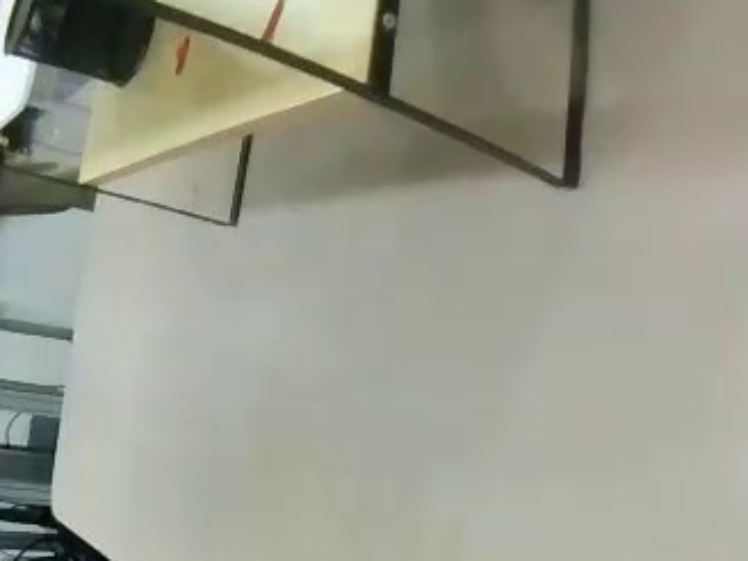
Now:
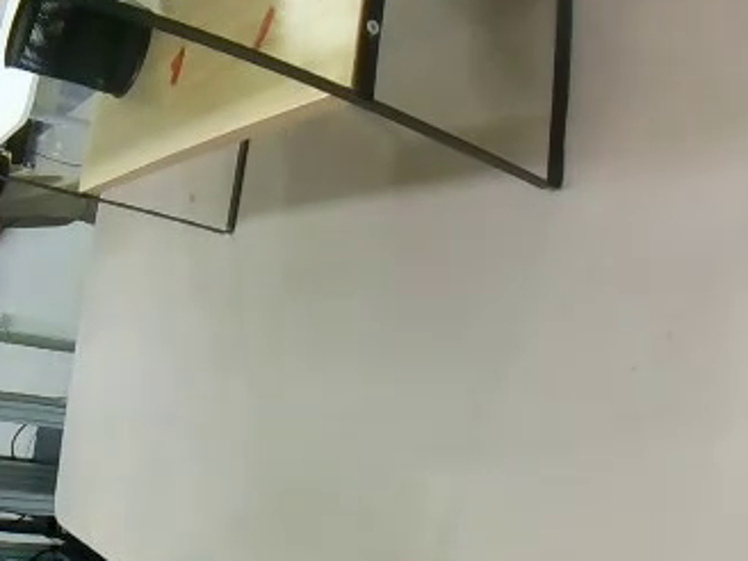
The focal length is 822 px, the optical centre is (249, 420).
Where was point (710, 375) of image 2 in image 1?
[729, 384]
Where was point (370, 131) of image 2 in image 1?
[382, 125]
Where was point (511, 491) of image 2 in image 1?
[522, 497]
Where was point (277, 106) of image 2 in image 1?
[286, 100]
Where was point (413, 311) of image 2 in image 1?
[422, 310]
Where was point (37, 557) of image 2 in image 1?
[31, 546]
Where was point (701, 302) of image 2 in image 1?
[720, 309]
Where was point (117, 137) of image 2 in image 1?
[118, 128]
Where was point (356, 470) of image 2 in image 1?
[361, 472]
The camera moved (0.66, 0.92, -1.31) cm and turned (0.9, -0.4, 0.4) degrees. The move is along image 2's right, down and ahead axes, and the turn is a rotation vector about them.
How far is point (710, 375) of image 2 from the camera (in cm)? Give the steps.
In image 1: (729, 384)
Lens distortion: too large to triangulate
Estimated depth ≈ 36.3 cm
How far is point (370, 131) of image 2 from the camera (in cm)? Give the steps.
In image 1: (382, 125)
Lens distortion: too large to triangulate
Estimated depth ≈ 61.8 cm
